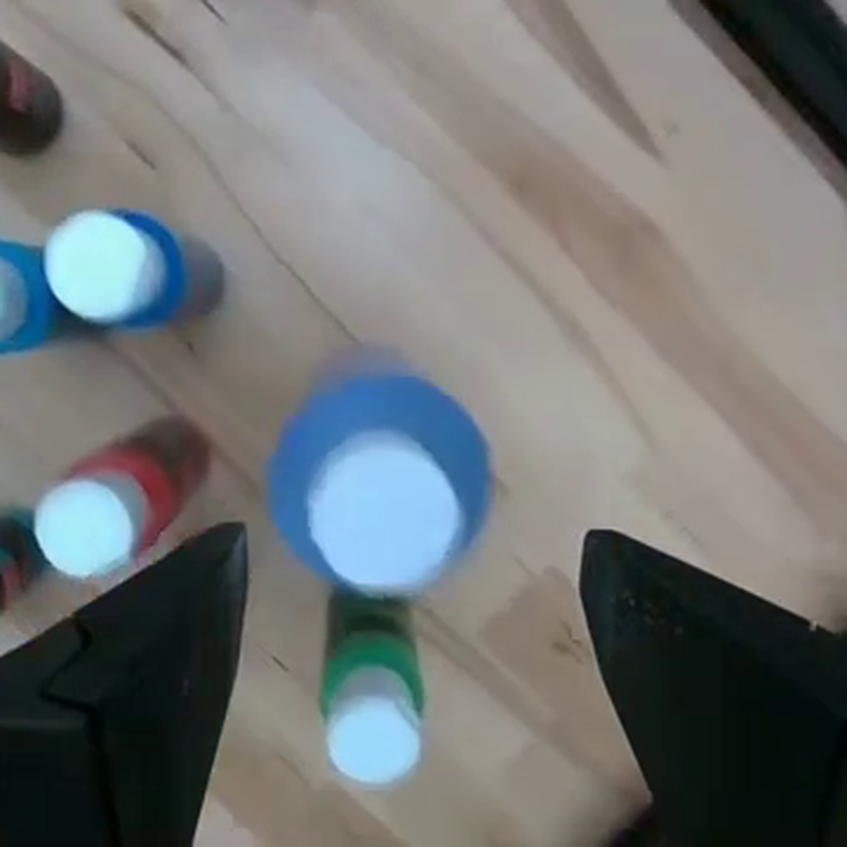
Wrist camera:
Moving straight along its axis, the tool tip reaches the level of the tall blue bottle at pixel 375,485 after 3.4 centimetres.
